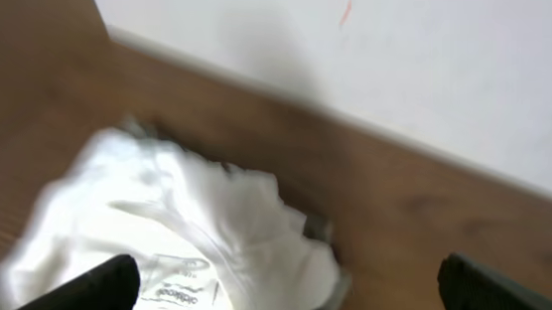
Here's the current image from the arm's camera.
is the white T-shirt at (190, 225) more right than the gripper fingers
nope
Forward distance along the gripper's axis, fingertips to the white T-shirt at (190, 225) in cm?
16.3
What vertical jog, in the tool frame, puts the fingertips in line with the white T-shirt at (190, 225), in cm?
down 11.1
